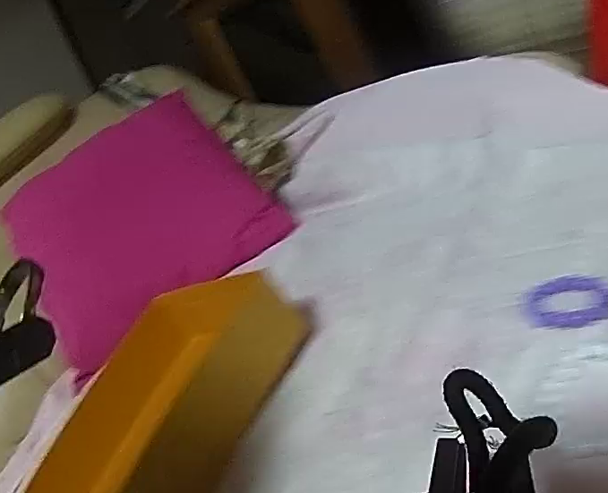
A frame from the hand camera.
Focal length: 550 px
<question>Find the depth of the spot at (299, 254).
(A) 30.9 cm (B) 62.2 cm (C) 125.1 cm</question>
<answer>B</answer>
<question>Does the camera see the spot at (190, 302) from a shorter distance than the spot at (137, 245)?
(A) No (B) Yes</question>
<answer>B</answer>
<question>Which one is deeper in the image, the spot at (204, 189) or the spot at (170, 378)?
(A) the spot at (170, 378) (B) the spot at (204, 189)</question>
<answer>B</answer>
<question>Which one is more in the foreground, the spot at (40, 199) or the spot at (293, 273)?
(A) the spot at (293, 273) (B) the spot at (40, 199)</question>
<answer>A</answer>
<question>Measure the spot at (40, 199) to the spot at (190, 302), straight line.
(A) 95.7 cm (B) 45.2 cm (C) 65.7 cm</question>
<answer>B</answer>
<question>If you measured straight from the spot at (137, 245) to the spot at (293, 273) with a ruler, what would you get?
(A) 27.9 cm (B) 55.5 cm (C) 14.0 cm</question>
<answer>A</answer>
